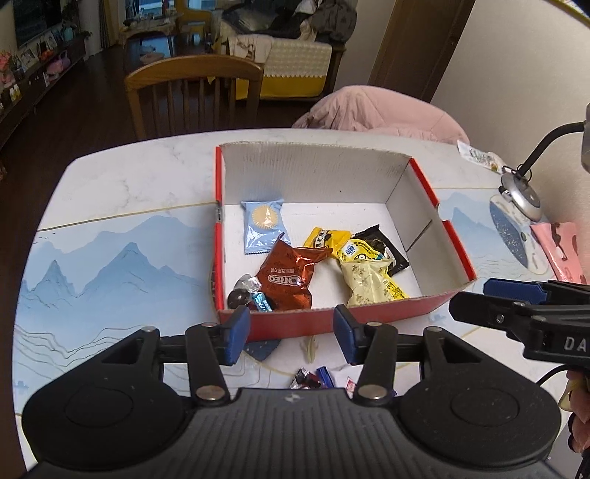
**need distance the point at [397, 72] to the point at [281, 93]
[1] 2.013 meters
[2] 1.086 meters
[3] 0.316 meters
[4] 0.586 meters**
2

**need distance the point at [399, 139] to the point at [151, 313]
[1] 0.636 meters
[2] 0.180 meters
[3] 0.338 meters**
1

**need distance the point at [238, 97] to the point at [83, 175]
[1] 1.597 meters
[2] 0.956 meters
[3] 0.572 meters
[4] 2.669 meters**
1

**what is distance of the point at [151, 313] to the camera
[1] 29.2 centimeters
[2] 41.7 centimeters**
1

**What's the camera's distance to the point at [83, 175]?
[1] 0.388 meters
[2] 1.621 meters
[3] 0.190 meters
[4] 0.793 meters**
1

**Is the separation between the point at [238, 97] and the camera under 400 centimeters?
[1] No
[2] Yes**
2

